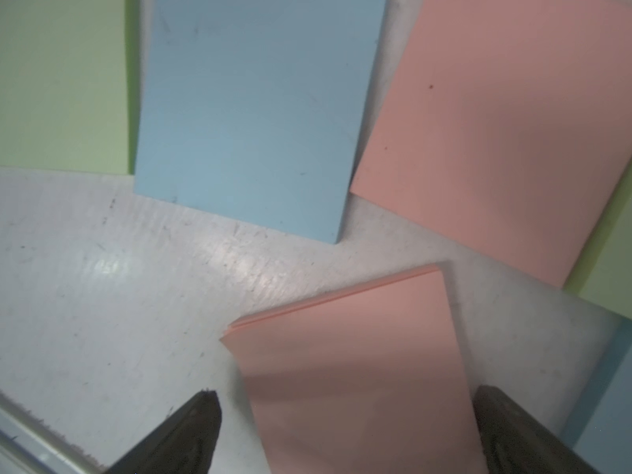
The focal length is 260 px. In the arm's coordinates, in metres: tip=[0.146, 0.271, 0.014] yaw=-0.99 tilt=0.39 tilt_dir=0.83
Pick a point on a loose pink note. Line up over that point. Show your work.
Loose pink note: at (353, 369)
Spot straight below the gripper: (335, 397)
Offset right in the image: about 0.007 m
Offset up in the image: about 0.010 m
Image right, in the arm's axes = (cos(yaw), sin(yaw)) = (cos(-0.99), sin(-0.99)) = (0.549, -0.836)
Image up, in the arm's axes = (-sin(yaw), cos(yaw)) = (0.836, 0.549)
Move = offset right * image right + offset up * image up = 0.007 * (0.549, -0.836) + 0.010 * (0.836, 0.549) = (0.012, 0.000) m
Target = tip + move = (0.146, 0.271) + (0.012, 0.000) = (0.158, 0.271) m
Distance to move = sqrt(0.012^2 + 0.000^2) = 0.012 m
Lined up already (within 0.02 m)? 0.012 < 0.02, so yes
